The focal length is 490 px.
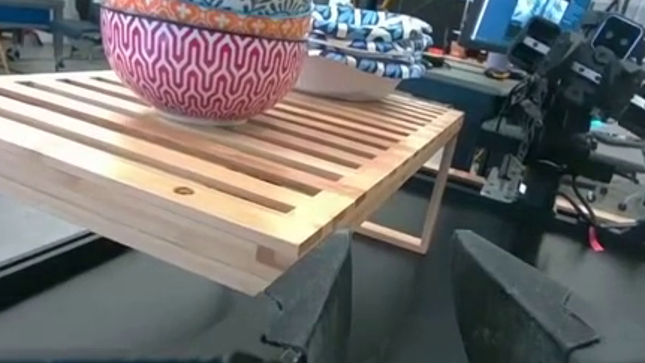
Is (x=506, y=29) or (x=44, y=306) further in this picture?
(x=506, y=29)

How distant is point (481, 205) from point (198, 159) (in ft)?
1.97

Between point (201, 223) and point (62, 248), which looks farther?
point (62, 248)

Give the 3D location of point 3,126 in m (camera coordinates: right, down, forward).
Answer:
(-0.150, -0.026, 0.238)

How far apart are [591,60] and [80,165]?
0.52 meters

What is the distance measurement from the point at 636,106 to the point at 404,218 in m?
0.30

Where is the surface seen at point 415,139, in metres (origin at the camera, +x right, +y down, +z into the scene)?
(0.067, -0.030, 0.344)

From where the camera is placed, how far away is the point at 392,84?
1.471 ft

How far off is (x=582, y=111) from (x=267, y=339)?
682 millimetres

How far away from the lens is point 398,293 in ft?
1.51

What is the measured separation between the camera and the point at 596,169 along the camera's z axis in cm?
66.9

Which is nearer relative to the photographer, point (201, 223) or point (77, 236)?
point (201, 223)

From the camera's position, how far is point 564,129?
2.136ft

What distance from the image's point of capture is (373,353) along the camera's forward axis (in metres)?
0.38

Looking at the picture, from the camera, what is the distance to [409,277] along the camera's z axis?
49.3 centimetres

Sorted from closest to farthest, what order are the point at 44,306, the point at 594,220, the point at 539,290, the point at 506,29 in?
1. the point at 539,290
2. the point at 44,306
3. the point at 594,220
4. the point at 506,29

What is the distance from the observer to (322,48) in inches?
15.56

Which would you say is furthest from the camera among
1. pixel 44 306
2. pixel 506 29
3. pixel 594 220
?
pixel 506 29

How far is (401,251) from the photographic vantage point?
54.1 centimetres

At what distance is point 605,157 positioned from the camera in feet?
2.17

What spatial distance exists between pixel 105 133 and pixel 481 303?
21.9 centimetres

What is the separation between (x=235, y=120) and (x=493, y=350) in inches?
9.44

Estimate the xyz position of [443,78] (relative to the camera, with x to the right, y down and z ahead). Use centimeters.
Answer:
(34.0, -28.8, 132.3)
